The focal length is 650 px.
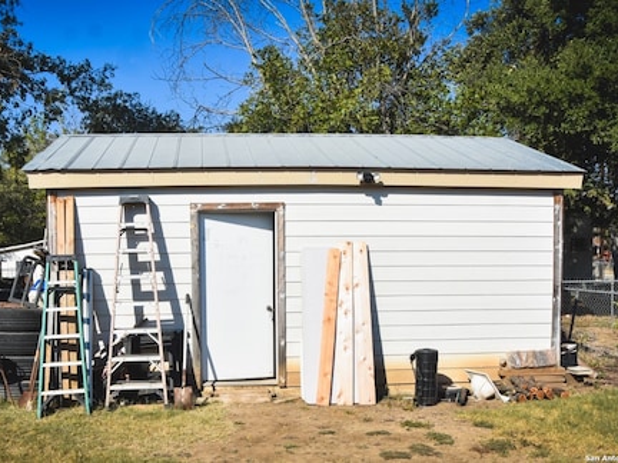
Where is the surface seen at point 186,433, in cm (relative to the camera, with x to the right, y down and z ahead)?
(-127, 209, 659)

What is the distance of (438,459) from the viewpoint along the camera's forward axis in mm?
6027

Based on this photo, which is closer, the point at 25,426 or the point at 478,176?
the point at 25,426

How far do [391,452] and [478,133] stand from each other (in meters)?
14.0

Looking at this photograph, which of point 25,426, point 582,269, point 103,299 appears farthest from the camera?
point 582,269

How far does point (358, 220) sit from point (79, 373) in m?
4.06

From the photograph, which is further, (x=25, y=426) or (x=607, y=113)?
(x=607, y=113)

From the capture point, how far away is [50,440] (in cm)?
622

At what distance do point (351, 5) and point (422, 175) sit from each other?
1524 centimetres

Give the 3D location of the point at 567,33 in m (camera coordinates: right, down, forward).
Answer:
(8.15, -6.29, 21.31)

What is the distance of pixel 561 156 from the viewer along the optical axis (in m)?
19.2

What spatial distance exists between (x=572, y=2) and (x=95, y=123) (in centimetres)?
1622

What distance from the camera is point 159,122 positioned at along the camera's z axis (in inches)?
989

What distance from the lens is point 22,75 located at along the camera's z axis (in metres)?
16.6

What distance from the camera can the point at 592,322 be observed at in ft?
55.6

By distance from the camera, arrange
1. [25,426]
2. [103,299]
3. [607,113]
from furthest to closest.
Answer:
[607,113]
[103,299]
[25,426]

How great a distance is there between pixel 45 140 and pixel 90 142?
29.9 m

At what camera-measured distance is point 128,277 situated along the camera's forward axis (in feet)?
25.8

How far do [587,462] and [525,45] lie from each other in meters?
19.4

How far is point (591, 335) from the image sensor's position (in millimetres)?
14284

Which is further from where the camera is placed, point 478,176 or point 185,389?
point 478,176

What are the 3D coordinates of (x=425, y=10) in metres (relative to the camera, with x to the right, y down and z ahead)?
(4.00, -7.65, 22.79)

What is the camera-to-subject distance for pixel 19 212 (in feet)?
117
